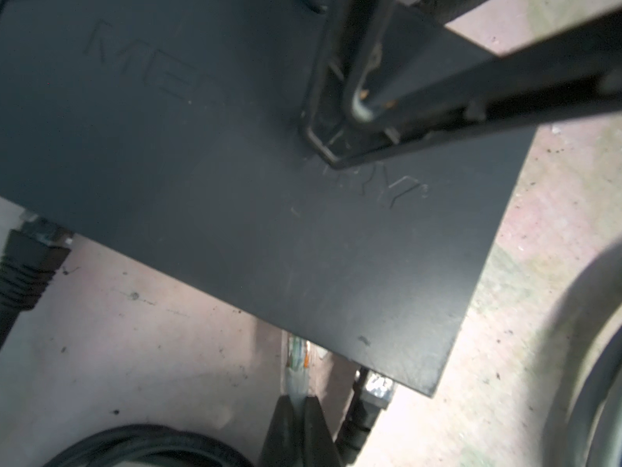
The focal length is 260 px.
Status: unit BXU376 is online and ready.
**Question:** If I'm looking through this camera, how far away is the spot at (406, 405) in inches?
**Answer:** 4.1 in

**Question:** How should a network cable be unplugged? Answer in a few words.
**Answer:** Press the clip, pull the plug

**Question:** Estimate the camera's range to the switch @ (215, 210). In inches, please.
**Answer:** 3.2 in

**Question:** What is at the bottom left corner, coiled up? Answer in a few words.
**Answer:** A black cable

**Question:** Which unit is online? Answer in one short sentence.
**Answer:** Unit BXU376 is online.

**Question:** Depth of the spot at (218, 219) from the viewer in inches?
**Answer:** 3.2 in

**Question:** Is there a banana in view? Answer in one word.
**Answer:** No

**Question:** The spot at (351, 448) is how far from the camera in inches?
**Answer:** 3.3 in

